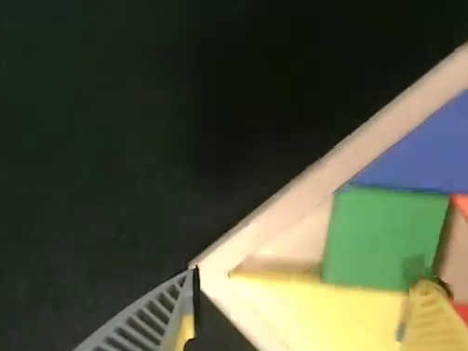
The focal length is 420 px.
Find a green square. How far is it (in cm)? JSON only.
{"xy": [384, 234], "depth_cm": 13.8}
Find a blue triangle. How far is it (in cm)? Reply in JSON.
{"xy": [454, 150], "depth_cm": 12.9}
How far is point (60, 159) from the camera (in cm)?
14.0
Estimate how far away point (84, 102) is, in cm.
13.4
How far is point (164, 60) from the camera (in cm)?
13.0
